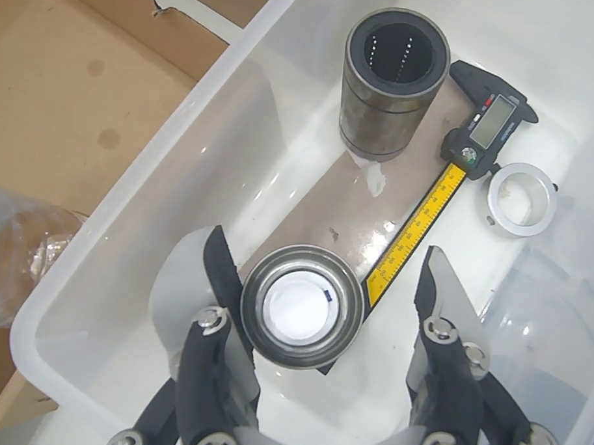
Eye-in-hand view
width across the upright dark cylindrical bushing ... 46 mm.
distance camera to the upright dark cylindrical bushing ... 145 mm.
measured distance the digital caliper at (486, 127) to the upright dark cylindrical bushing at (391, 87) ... 96 mm.
